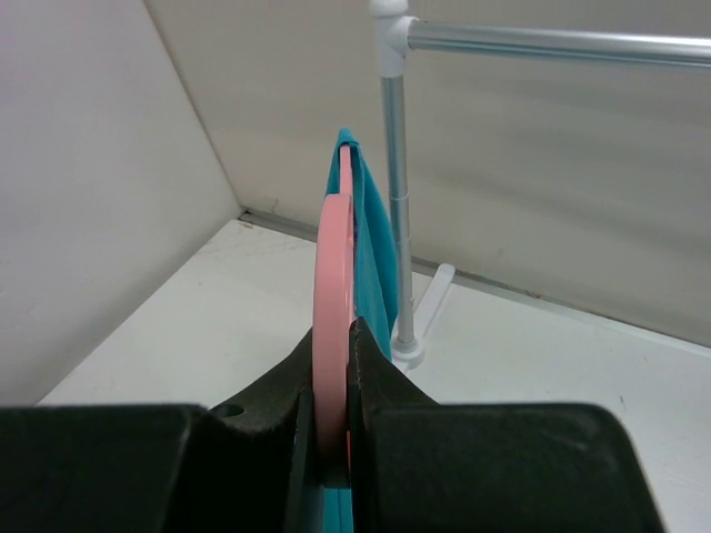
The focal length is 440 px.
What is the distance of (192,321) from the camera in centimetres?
81.5

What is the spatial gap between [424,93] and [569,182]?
0.768 ft

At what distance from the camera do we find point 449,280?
0.766 metres

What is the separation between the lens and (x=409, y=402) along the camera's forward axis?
0.257 feet

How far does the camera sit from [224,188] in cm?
100.2

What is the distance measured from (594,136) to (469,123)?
16.0 cm

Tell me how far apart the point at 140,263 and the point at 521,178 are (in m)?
0.727

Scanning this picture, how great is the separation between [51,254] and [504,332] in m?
0.764

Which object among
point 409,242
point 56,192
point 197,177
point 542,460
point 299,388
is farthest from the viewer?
point 197,177

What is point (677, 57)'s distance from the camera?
25.1cm

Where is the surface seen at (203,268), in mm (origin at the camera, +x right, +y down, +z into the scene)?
(-321, -3, 915)

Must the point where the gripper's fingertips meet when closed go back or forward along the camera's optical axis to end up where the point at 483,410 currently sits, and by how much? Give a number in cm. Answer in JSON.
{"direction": "back", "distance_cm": 11.6}

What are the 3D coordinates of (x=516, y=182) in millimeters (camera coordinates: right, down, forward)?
(231, -127, 638)

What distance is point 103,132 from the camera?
74.4 cm

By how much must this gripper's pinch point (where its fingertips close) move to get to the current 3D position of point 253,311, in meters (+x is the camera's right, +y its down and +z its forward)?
(-0.186, 0.058, 0.661)

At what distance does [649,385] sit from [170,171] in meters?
0.901

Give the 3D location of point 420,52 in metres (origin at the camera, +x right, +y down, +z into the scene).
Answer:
(0.083, -0.287, 0.578)

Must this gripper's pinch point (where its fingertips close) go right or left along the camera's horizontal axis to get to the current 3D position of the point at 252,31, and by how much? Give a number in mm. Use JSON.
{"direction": "left", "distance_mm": 159}

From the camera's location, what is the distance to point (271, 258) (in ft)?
2.963

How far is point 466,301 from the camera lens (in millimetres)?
756

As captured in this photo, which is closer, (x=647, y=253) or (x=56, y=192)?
(x=647, y=253)

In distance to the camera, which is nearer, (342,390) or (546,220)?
(342,390)

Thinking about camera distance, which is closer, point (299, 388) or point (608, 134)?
point (299, 388)

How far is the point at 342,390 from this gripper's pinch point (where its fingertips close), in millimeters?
59

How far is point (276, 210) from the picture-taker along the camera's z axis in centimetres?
99.1

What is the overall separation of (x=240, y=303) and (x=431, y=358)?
372mm

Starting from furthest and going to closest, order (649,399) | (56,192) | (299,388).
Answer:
1. (56,192)
2. (649,399)
3. (299,388)
